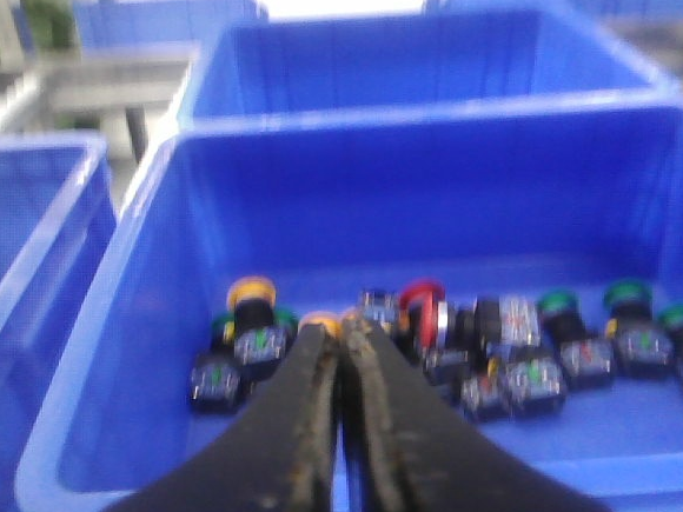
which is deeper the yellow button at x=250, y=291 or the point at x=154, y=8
the point at x=154, y=8
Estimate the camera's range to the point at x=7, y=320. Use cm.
30.3 centimeters
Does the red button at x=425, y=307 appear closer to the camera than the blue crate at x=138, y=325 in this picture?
nope
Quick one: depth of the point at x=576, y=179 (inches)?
19.5 inches
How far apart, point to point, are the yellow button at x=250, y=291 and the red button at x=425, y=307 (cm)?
13.6 centimeters
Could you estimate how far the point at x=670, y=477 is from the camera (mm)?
218 millimeters
